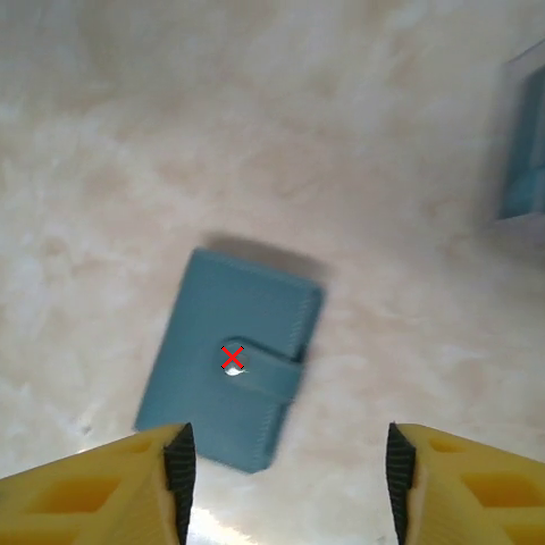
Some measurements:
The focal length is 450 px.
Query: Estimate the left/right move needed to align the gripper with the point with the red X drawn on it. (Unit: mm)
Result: left: 29
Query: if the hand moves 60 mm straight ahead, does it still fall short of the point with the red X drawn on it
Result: Yes
